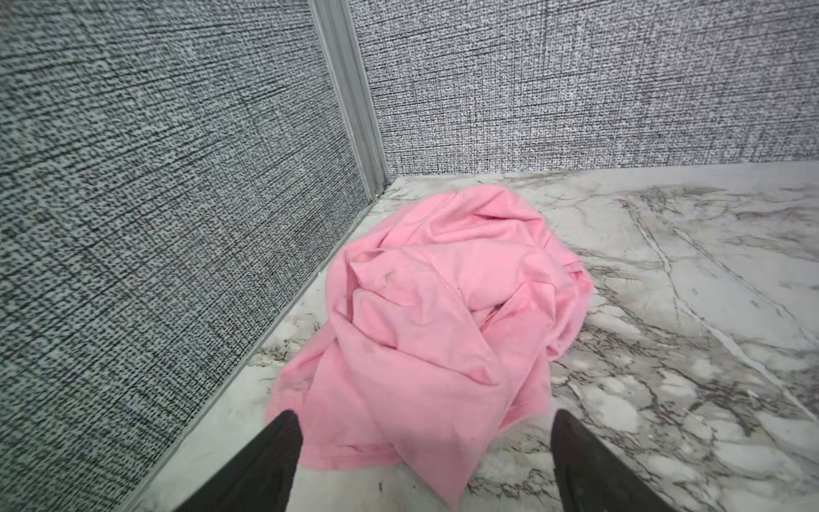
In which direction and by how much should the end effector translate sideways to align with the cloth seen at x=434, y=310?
Estimate: 11 millimeters right.

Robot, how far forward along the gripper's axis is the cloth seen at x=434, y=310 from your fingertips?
It's 90 millimeters.

